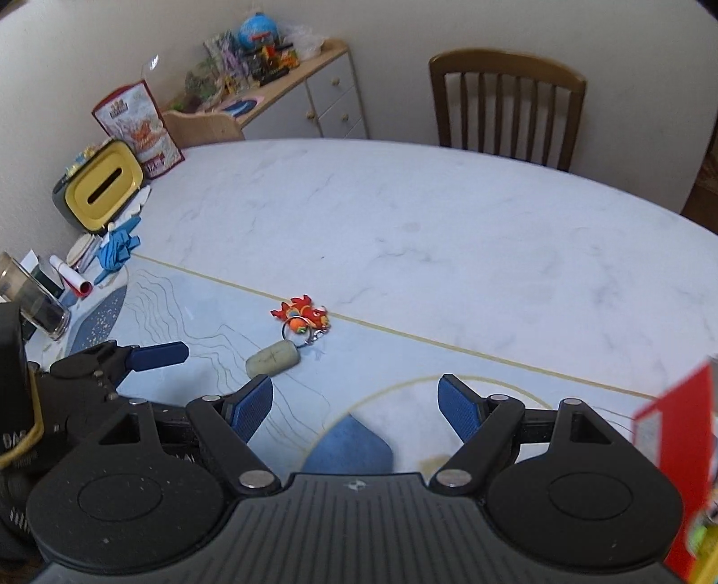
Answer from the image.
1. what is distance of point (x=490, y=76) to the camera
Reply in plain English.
That's 0.744 meters.
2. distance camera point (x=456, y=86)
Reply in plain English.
About 0.805 meters from the camera.
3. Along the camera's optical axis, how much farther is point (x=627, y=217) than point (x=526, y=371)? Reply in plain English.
Point (x=627, y=217) is farther by 0.063 meters.
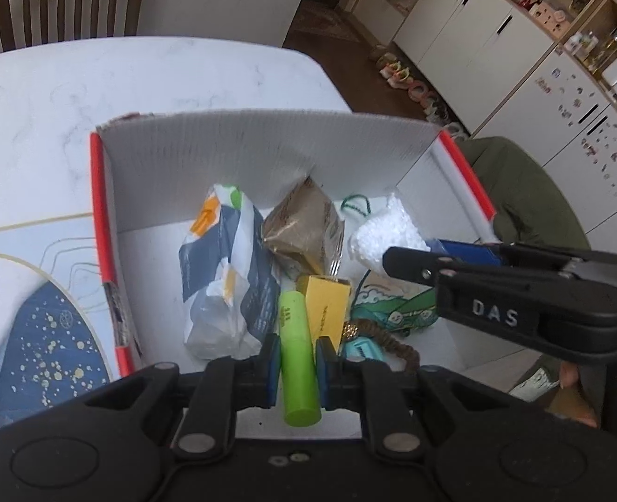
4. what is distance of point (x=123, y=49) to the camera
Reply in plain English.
That's 0.344 meters.
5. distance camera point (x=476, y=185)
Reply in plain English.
About 0.262 meters from the camera.
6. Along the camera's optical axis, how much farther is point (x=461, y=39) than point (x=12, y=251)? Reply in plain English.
Point (x=461, y=39) is farther by 1.443 meters.
